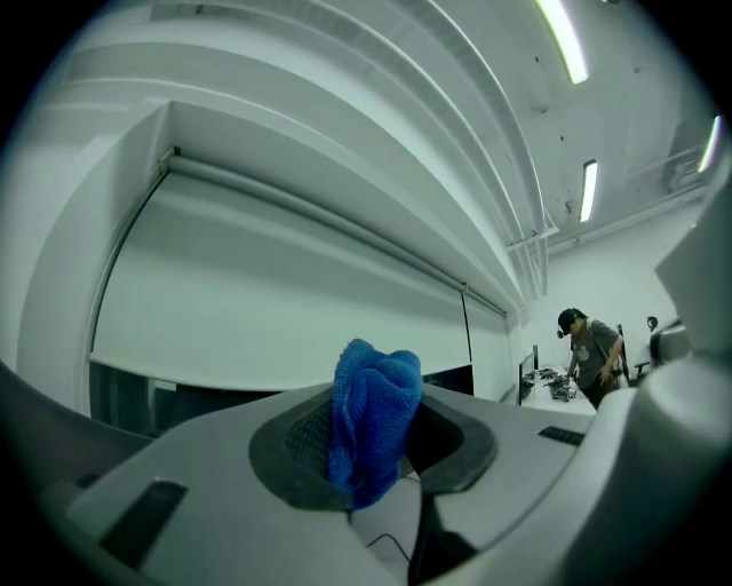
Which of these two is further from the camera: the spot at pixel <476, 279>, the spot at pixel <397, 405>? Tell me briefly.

Probably the spot at pixel <476, 279>.

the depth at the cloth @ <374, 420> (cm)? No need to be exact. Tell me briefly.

About 8 cm.

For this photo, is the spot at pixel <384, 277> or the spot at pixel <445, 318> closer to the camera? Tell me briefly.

Going with the spot at pixel <384, 277>.

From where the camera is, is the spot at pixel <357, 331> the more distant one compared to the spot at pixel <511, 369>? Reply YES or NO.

NO

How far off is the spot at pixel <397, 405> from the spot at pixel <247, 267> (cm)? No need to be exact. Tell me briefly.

50 cm

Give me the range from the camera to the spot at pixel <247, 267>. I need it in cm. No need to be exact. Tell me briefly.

It's 42 cm away.

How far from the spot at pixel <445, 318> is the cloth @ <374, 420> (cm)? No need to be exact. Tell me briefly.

approx 106 cm

